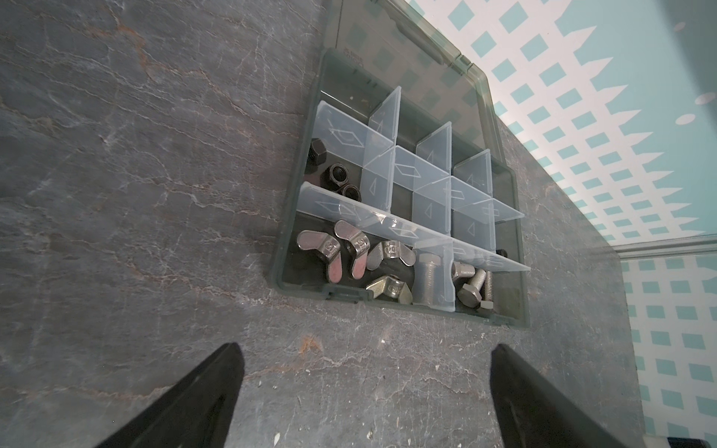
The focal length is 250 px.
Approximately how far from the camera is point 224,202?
193 mm

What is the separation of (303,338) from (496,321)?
0.20 metres

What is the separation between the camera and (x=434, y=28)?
40.7 centimetres

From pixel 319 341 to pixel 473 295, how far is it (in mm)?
183

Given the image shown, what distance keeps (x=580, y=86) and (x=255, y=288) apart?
1.922ft

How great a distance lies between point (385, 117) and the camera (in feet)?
0.82

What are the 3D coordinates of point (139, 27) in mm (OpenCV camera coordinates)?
(-169, -133, 188)

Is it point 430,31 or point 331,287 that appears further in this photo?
point 430,31

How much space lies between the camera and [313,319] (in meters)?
0.21

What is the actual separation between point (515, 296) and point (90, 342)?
0.38 m

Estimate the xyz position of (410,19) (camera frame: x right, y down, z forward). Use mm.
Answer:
(71, -279, 380)

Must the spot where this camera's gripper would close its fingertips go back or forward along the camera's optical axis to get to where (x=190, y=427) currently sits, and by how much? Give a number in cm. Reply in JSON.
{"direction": "back", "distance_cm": 1.8}

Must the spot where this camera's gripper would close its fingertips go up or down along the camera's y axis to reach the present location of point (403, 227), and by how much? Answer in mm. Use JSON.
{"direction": "up", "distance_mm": 42}

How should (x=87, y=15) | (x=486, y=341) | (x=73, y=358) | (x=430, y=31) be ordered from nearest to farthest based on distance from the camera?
1. (x=73, y=358)
2. (x=87, y=15)
3. (x=486, y=341)
4. (x=430, y=31)

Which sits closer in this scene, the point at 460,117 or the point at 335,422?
the point at 335,422

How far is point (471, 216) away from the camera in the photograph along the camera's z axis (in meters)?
0.31

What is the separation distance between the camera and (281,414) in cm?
18.2

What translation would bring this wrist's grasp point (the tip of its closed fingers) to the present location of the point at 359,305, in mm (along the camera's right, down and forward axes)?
(-2, 28, 141)

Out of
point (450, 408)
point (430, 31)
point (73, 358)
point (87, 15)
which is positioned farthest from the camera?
point (430, 31)

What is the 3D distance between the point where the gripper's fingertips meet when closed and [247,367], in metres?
0.13

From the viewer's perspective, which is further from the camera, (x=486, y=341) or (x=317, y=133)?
(x=486, y=341)

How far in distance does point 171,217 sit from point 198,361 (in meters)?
0.09

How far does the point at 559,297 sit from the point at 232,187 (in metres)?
0.55

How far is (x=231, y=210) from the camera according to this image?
19.5 cm

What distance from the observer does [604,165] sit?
541 millimetres

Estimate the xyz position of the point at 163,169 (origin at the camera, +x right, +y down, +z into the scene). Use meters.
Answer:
(-0.142, -0.031, 0.177)

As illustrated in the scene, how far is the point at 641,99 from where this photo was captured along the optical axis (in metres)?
0.42
